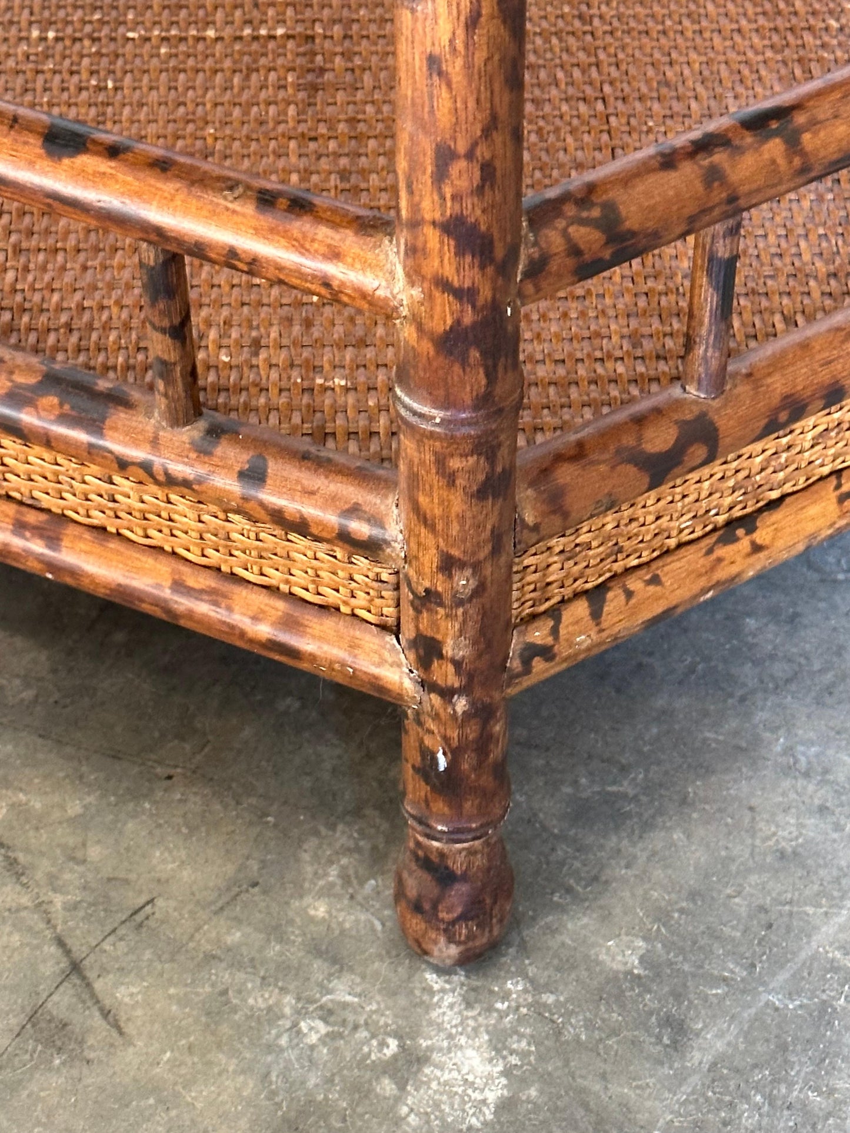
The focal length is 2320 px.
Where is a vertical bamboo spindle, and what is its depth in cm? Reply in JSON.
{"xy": [170, 334], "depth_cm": 67.4}
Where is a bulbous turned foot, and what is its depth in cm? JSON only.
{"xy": [453, 896], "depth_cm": 75.5}
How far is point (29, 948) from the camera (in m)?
0.780
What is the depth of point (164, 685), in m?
0.881
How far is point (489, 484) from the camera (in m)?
0.652
